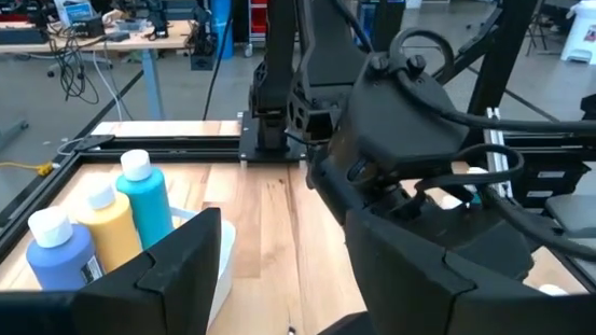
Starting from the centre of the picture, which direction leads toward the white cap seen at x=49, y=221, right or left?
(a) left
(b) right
a
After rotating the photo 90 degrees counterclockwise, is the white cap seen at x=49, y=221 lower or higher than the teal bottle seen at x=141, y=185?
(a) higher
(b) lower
b
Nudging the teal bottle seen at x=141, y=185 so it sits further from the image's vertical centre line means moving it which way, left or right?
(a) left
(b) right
a
